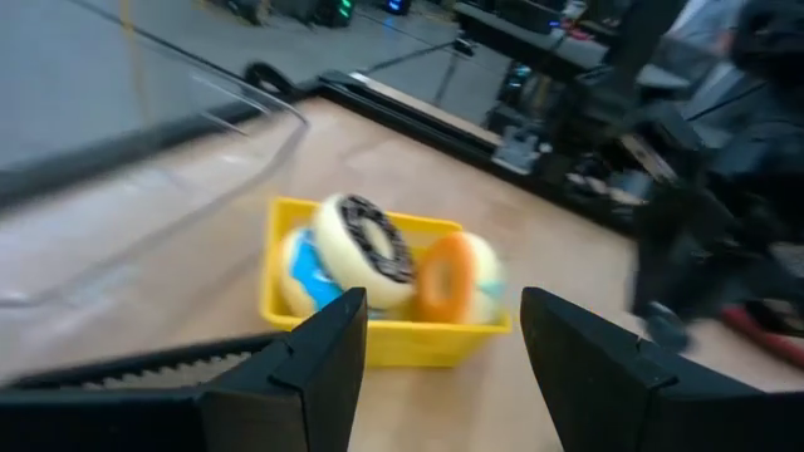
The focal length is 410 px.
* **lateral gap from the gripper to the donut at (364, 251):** left: 3.4 centimeters
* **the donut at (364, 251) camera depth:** 23.7 centimeters
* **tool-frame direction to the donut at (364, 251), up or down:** down
